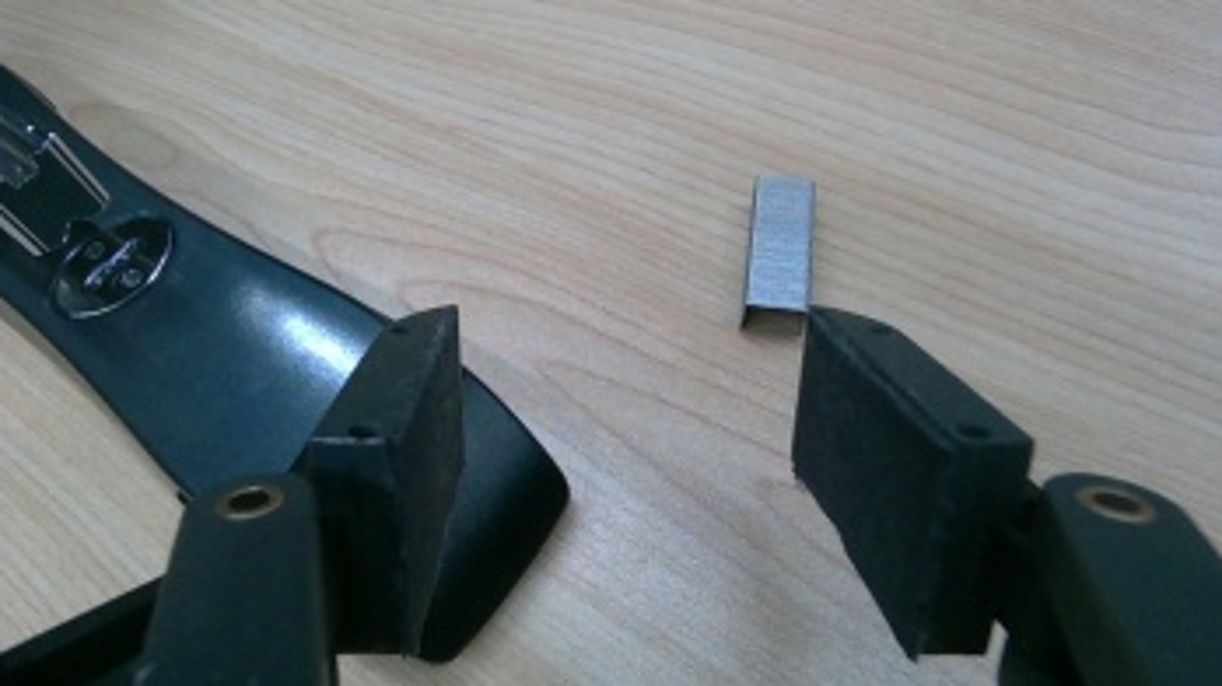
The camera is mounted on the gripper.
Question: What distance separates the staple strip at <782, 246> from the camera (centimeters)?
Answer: I'd estimate 15.7 cm.

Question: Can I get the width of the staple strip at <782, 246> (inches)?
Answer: Around 0.5 in across.

